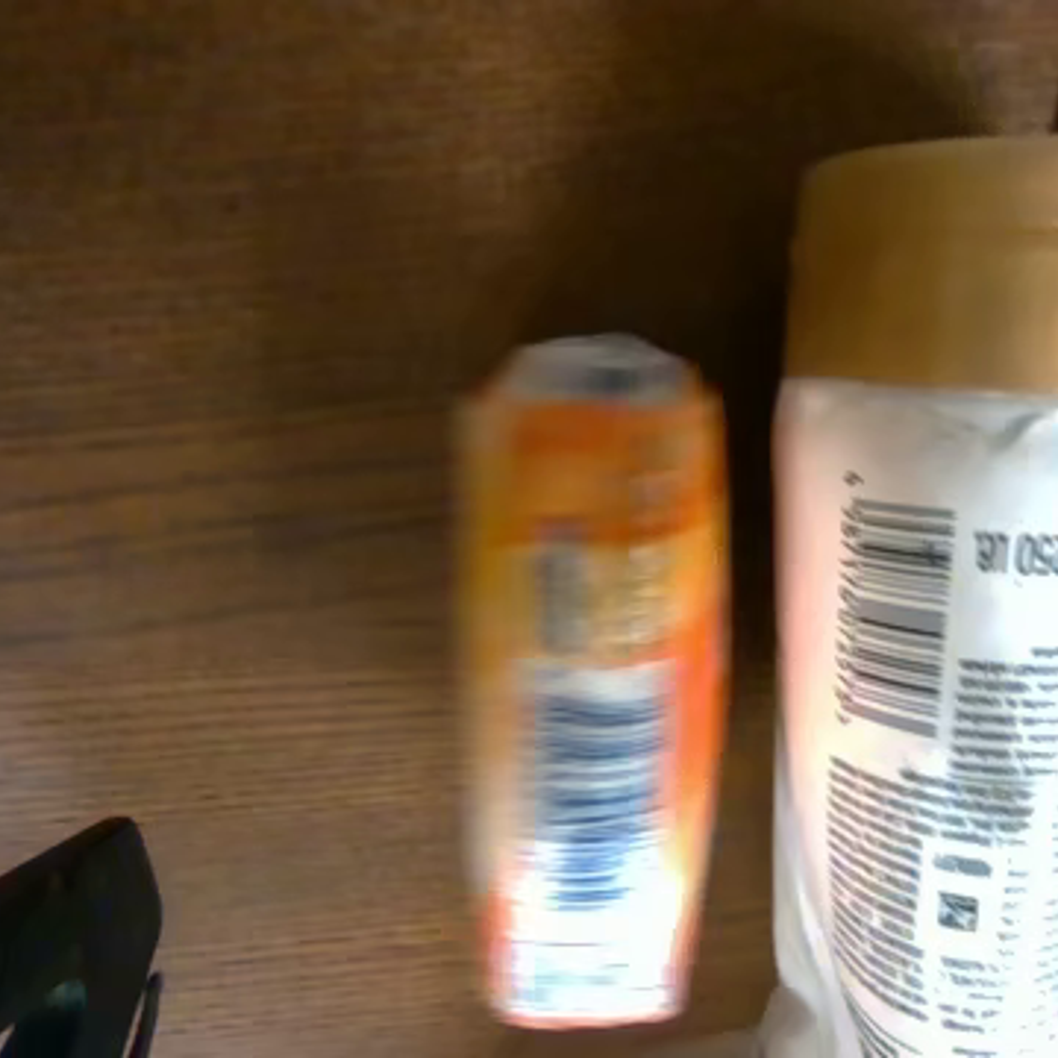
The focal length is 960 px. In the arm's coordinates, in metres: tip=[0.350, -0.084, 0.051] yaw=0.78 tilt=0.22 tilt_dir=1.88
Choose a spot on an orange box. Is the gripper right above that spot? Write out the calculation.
Orange box: pixel (592, 480)
Going straight down, the gripper lands at: (615, 827)
Gap right in the image ≈ -0.003 m
Gap up in the image ≈ 0.038 m
Image right, in the arm's axes = (cos(yaw), sin(yaw)) = (cos(0.78), sin(0.78)) = (0.711, 0.703)
Image up, in the arm's axes = (-sin(yaw), cos(yaw)) = (-0.703, 0.711)
Move = gap right × image right + gap up × image up = -0.003 × (0.711, 0.703) + 0.038 × (-0.703, 0.711) = (-0.029, 0.025) m
Target = tip + move = (0.350, -0.084) + (-0.029, 0.025) = (0.321, -0.059) m
Length of the move = √((-0.029)² + 0.025²) = 0.038 m
Lined up (within 0.02 m)? 0.038 ≥ 0.02, so no
